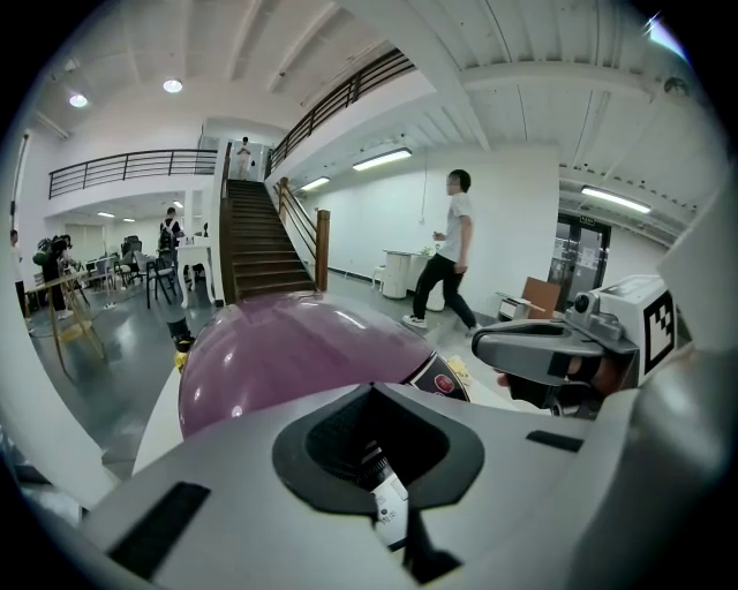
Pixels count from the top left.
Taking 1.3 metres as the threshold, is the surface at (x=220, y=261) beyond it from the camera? Yes.
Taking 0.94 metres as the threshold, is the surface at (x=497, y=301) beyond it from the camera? Yes.
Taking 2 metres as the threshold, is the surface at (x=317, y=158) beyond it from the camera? Yes.
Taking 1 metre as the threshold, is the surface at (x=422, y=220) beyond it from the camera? Yes.
